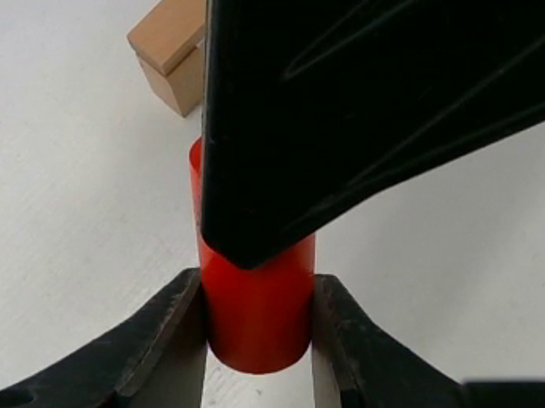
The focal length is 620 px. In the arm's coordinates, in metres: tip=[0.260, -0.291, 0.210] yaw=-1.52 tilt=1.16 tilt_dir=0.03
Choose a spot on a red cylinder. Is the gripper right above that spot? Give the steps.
Red cylinder: at (260, 307)
Going straight down, the gripper lands at: (261, 286)
Gap right in the image: about 0.001 m
Gap up in the image: about -0.008 m
Image right, in the arm's axes = (cos(yaw), sin(yaw)) = (cos(-1.52), sin(-1.52)) = (0.051, -0.999)
Image up, in the arm's axes = (-sin(yaw), cos(yaw)) = (0.999, 0.051)
Move = gap right * image right + gap up * image up = 0.001 * (0.051, -0.999) + (-0.008) * (0.999, 0.051) = (-0.008, -0.001) m
Target = tip + move = (0.260, -0.291) + (-0.008, -0.001) = (0.252, -0.292) m
Length of the move = sqrt((-0.008)^2 + (-0.001)^2) = 0.008 m
Lined up (within 0.02 m)? 0.008 < 0.02, so yes
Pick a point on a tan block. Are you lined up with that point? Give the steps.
Tan block: at (183, 87)
Going straight down, the gripper lands at: (261, 286)
Gap right in the image: about -0.044 m
Gap up in the image: about 0.135 m
Image right, in the arm's axes = (cos(yaw), sin(yaw)) = (cos(-1.52), sin(-1.52)) = (0.051, -0.999)
Image up, in the arm's axes = (-sin(yaw), cos(yaw)) = (0.999, 0.051)
Move = gap right * image right + gap up * image up = -0.044 * (0.051, -0.999) + 0.135 * (0.999, 0.051) = (0.133, 0.051) m
Target = tip + move = (0.260, -0.291) + (0.133, 0.051) = (0.393, -0.240) m
Length of the move = sqrt(0.133^2 + 0.051^2) = 0.142 m
Lined up (within 0.02 m)? 0.142 >= 0.02, so no
